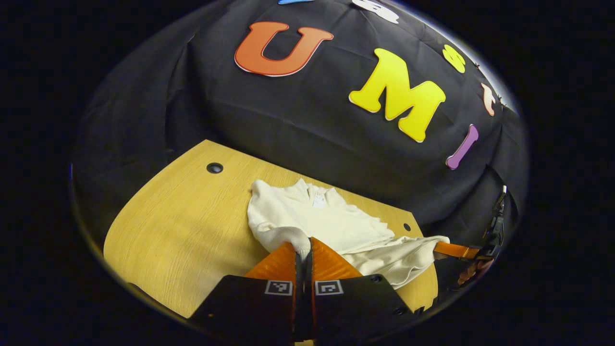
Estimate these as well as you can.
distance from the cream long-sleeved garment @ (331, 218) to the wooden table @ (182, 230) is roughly 0.379m
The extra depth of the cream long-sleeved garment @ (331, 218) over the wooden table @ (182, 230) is 0.202m.
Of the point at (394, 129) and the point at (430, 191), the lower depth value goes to the point at (394, 129).
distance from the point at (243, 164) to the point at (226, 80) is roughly 0.333m
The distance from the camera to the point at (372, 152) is 0.494m.
